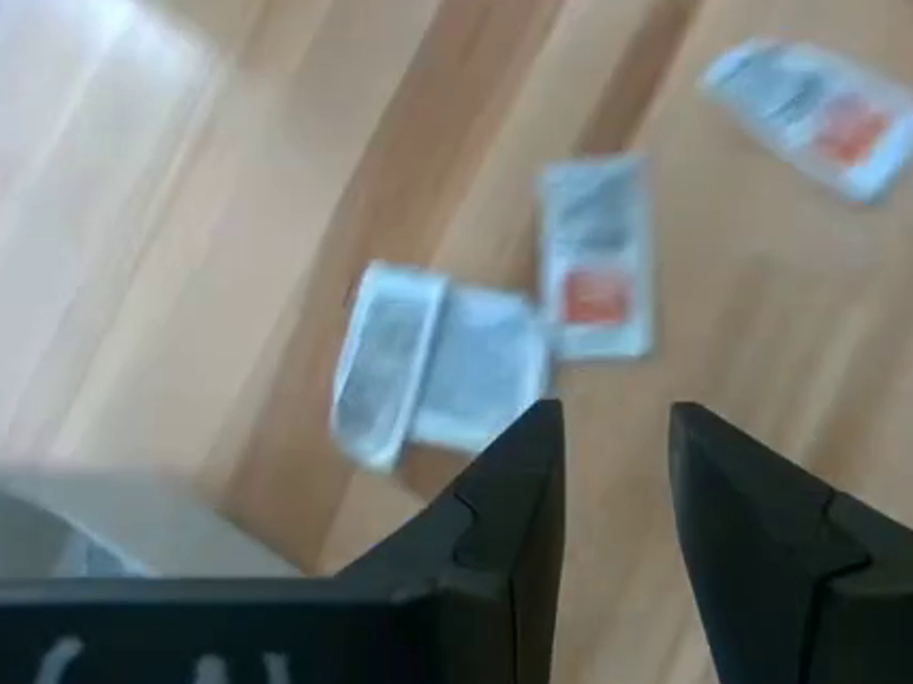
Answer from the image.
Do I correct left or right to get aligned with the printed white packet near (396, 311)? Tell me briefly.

Left, that's it.

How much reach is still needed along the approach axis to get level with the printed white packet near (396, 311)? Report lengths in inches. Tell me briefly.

4.8 inches from the fingertips.

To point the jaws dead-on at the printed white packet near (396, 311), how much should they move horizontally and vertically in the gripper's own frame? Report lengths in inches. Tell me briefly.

It's 2.6 inches to the left and 0.8 inches down.

